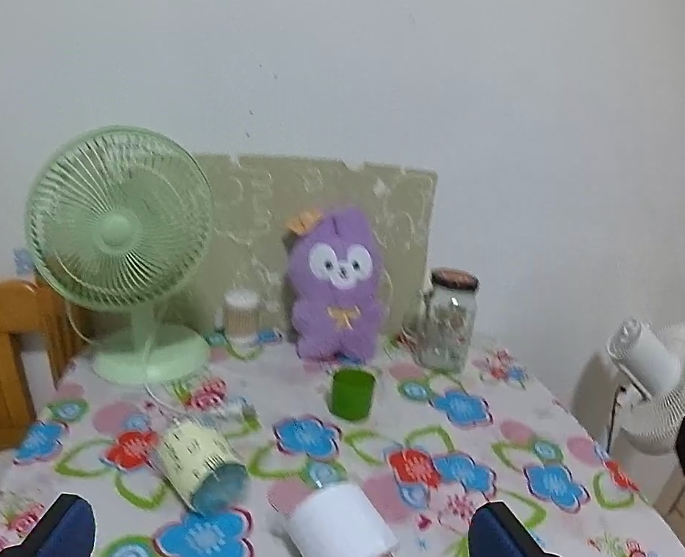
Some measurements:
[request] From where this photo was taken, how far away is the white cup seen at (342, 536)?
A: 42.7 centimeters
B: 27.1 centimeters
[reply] B
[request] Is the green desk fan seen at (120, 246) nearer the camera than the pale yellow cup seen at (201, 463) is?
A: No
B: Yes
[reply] A
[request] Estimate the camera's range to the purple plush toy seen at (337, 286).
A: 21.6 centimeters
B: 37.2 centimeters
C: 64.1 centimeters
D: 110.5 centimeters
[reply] C
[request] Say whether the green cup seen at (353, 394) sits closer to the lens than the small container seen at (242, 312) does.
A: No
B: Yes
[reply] B
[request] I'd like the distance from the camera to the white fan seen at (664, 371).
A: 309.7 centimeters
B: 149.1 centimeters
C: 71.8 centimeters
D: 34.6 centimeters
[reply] C
